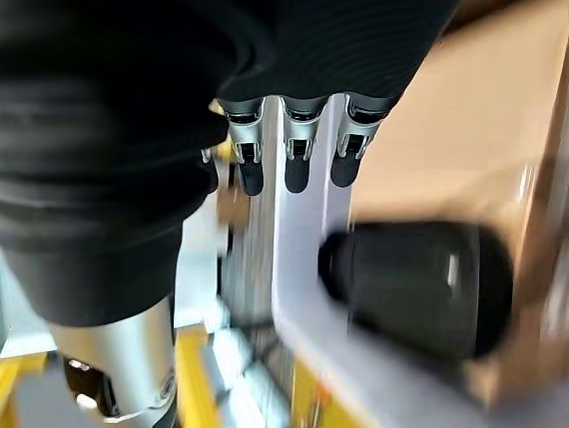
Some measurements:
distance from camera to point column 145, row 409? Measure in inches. about 3.1 in
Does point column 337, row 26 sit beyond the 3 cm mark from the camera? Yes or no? yes
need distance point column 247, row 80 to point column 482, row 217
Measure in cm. about 24.1 cm
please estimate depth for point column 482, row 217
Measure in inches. about 9.9 in
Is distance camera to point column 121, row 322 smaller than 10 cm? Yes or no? yes
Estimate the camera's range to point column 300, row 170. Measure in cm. about 17.2 cm
